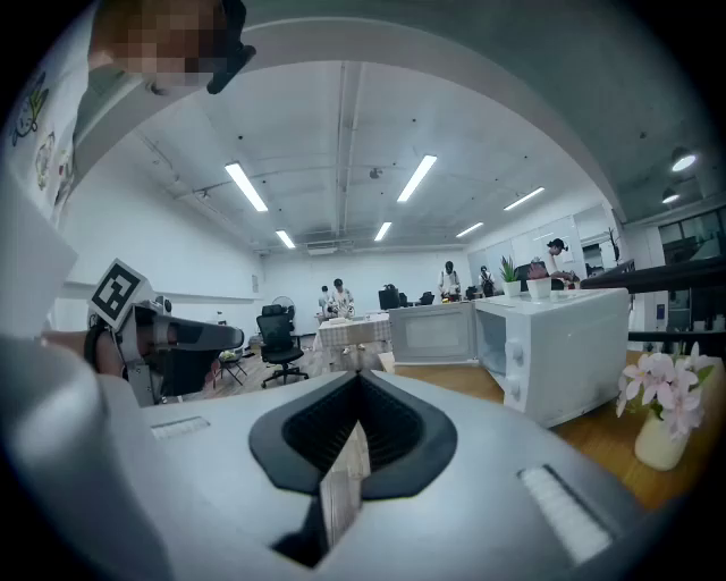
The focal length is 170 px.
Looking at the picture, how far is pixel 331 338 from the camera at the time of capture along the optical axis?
2.178 meters

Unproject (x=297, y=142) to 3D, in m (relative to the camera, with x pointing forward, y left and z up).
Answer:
(1.917, 0.933, 2.089)

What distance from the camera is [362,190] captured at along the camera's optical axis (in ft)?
11.160

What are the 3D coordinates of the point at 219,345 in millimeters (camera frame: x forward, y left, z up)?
(149, 156, -62)

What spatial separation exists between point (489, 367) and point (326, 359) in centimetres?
307.6

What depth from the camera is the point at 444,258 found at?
5.704 meters

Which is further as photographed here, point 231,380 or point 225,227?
point 225,227

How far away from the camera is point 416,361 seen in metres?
0.691

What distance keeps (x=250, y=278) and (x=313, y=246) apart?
2233 mm

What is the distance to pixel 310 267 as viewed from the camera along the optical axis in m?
5.560

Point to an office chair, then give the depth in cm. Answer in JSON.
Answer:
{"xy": [279, 339], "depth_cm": 248.1}

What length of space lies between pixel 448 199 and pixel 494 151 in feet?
5.469

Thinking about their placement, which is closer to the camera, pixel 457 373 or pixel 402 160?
pixel 457 373

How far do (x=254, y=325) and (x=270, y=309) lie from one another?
2.746 meters

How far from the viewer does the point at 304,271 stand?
552.5 cm

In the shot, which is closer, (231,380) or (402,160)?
(231,380)

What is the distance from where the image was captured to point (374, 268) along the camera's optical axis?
5.596 meters

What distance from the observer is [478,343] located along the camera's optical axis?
1.890ft
